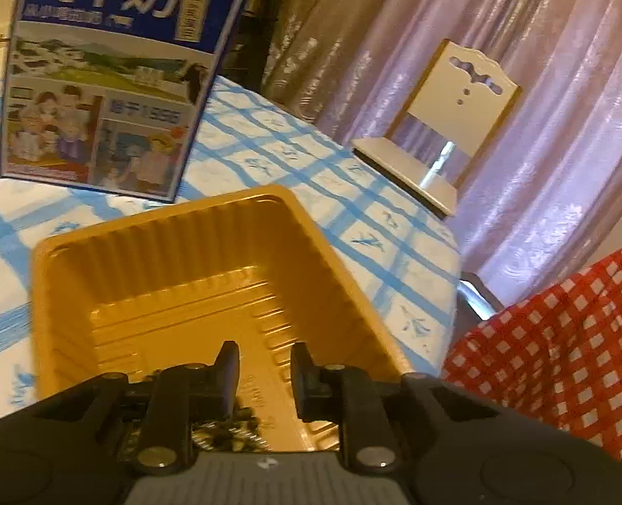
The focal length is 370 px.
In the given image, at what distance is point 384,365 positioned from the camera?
0.788 feet

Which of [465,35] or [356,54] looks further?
[356,54]

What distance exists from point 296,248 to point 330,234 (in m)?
0.224

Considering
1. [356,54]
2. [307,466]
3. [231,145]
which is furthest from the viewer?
[356,54]

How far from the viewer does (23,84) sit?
0.855ft

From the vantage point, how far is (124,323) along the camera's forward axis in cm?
27.1

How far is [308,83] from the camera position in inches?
65.38

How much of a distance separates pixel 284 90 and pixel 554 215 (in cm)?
139.6

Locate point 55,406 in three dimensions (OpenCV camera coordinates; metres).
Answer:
(-0.057, 0.036, 0.065)

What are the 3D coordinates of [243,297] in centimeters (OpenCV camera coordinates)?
(-5.9, 3.9, 32.0)

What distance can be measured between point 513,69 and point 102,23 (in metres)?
1.514

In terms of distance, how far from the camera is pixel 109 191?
38.0 centimetres

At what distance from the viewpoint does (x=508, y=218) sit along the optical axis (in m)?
1.491

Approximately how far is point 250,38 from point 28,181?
1567 millimetres

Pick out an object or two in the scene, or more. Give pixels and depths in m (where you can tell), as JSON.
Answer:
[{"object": "dark beads", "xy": [227, 422]}, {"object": "red-and-white checked cloth", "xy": [577, 342], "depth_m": 0.593}]

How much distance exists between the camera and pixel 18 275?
0.808ft

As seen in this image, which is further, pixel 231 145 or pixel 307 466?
pixel 231 145

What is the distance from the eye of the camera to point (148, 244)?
0.899 ft
